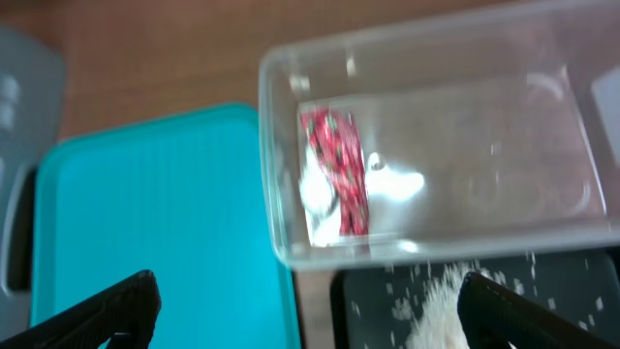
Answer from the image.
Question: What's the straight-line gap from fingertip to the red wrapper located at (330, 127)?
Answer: Estimated at 233 mm.

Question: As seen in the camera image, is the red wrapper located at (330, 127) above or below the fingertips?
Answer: In the camera image, the red wrapper located at (330, 127) is above the fingertips.

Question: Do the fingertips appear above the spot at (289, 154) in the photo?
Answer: No.

